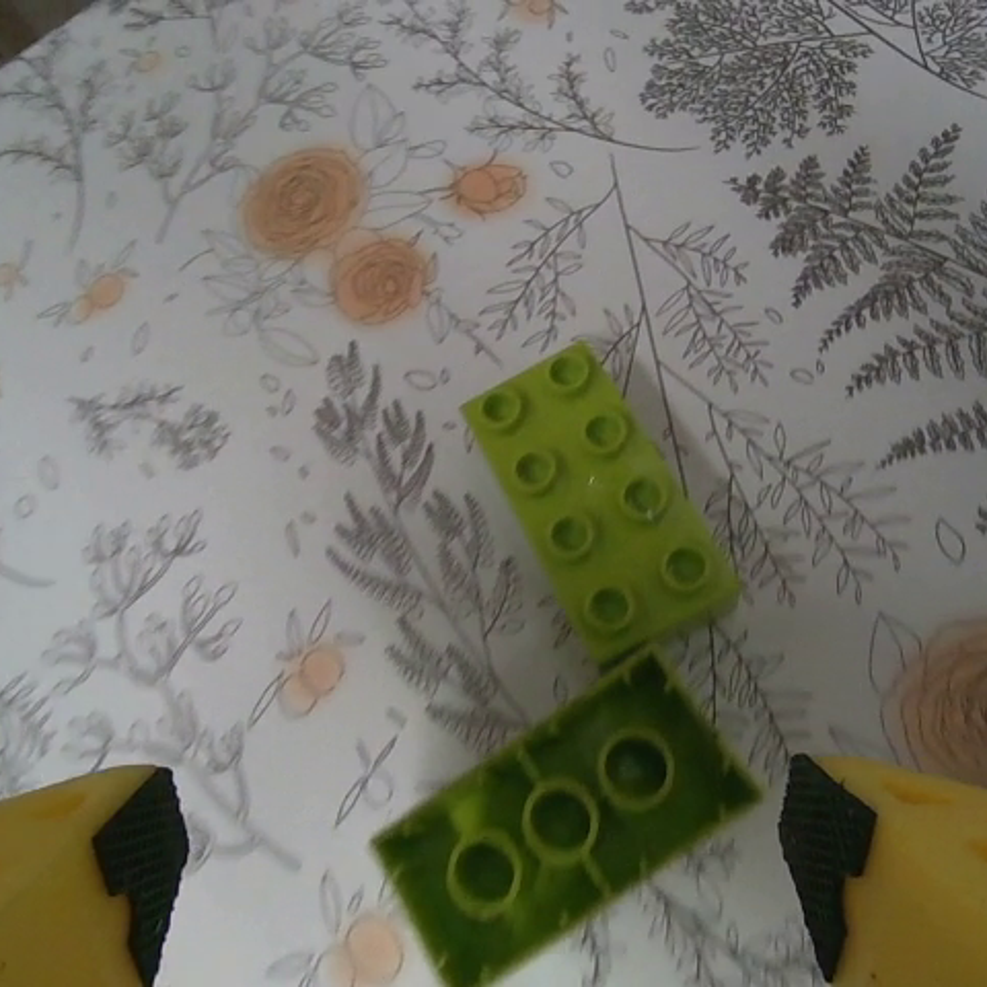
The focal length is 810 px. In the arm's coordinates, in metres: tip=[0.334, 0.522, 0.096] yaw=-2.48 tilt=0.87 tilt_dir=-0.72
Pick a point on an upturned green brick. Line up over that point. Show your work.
Upturned green brick: at (566, 833)
Spot straight below the gripper: (549, 812)
Error right in the image: about 0.003 m
Error up in the image: about -0.005 m
Image right, in the arm's axes = (cos(yaw), sin(yaw)) = (cos(-2.48), sin(-2.48)) = (-0.789, -0.614)
Image up, in the arm's axes = (-sin(yaw), cos(yaw)) = (0.614, -0.789)
Move = error right * image right + error up * image up = 0.003 * (-0.789, -0.614) + (-0.005) * (0.614, -0.789) = (-0.005, 0.002) m
Goal = tip + move = (0.334, 0.522) + (-0.005, 0.002) = (0.329, 0.524) m
Length of the move = sqrt((-0.005)^2 + 0.002^2) = 0.005 m
Already lined up (within 0.02 m)? 0.005 < 0.02, so yes
